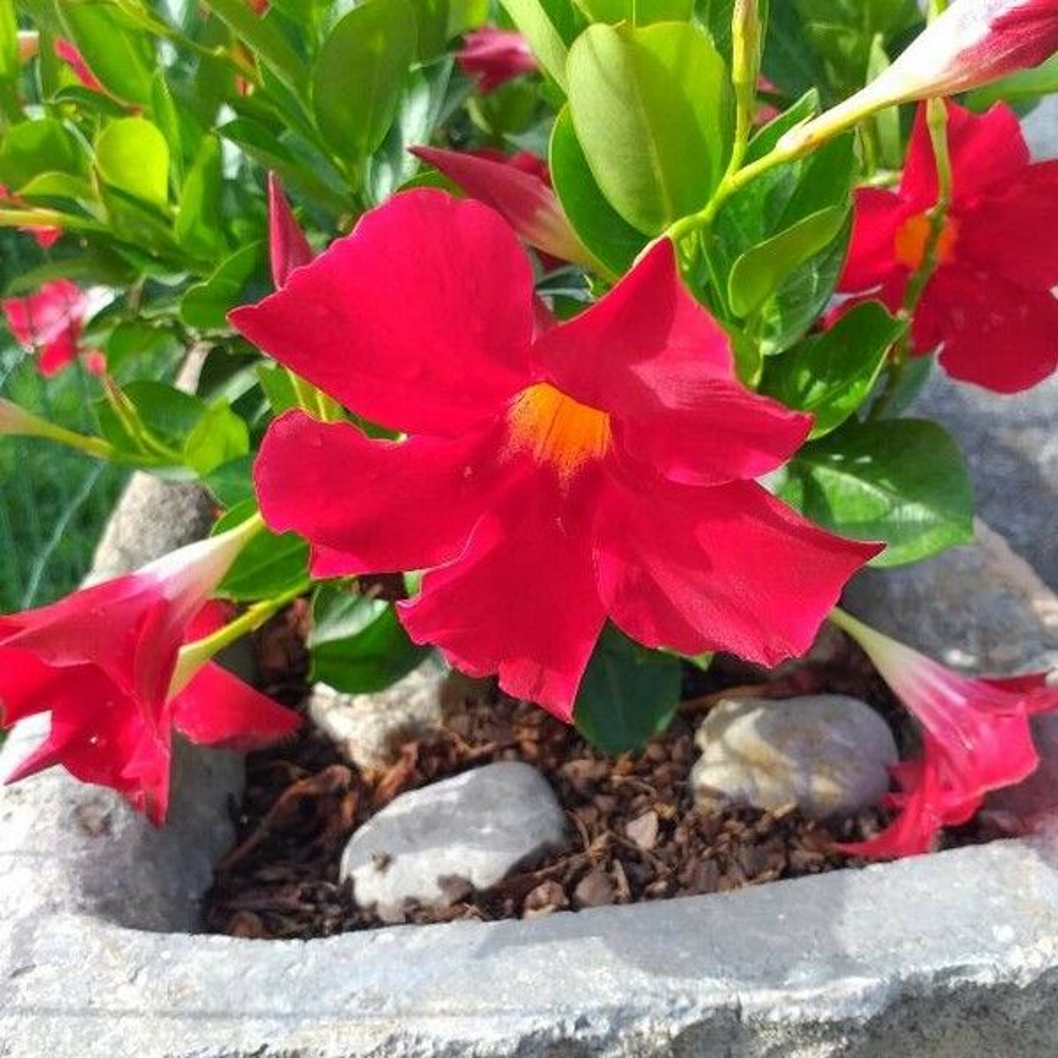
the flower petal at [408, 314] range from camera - 31.9 centimetres
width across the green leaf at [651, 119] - 3.1 centimetres
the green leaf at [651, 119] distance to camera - 35.1 centimetres
